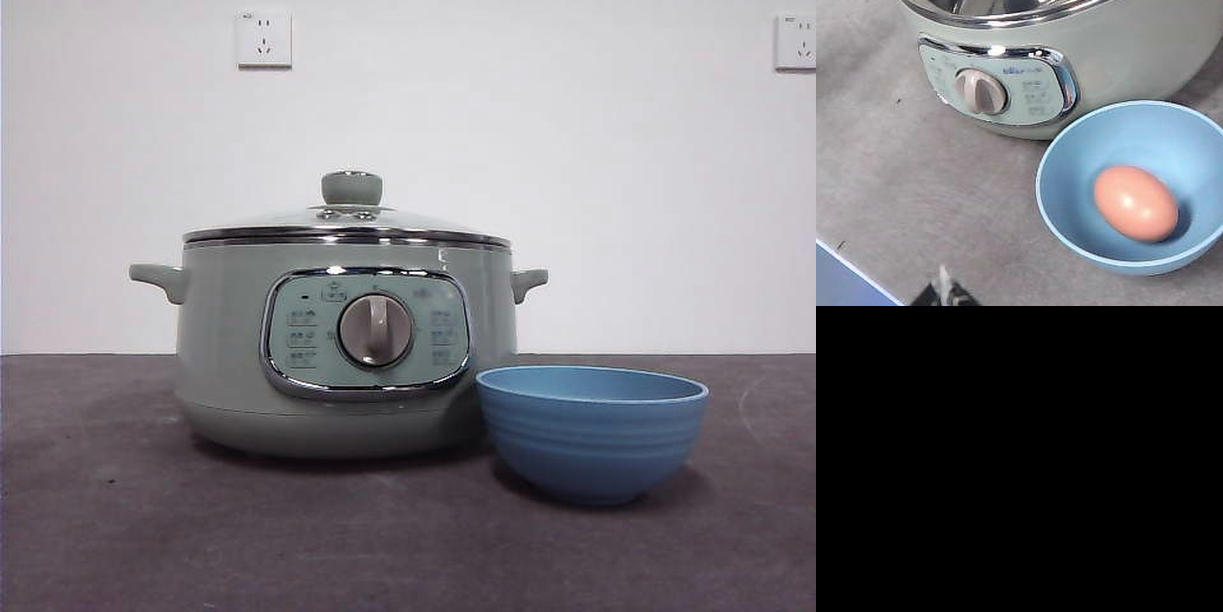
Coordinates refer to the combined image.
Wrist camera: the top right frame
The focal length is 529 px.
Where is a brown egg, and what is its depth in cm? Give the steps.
Pixel: (1136, 202)
Opposite edges: (1103, 170), (1168, 236)
Size in the image = √((1168 - 1103)² + (236 - 170)²) = 93 px
Physical size ≈ 5.9 cm
Distance = focal length · physical size / size in the image = 529 · 5.9 / 93 = 33.6 cm
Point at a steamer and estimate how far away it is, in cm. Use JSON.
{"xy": [1077, 24], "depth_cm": 31.2}
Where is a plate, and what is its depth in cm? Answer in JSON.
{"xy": [1201, 153], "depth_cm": 34.3}
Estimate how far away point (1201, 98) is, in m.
0.404
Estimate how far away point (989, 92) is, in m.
0.358
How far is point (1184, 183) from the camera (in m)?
0.356
